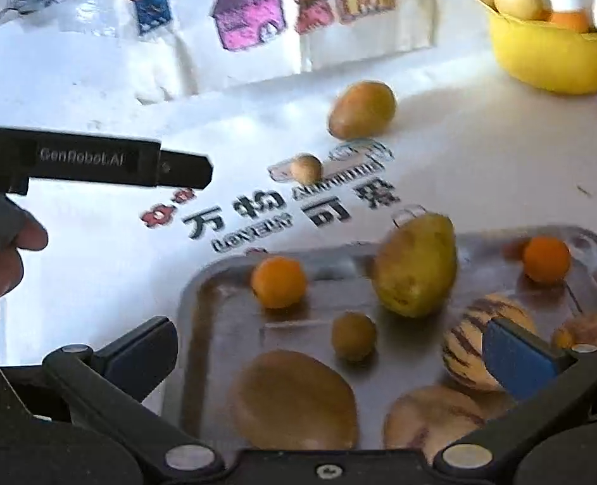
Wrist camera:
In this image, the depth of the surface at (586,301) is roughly 11.0 in.
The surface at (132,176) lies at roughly 7.8 in from the camera.
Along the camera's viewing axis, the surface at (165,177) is 8.8 in out.
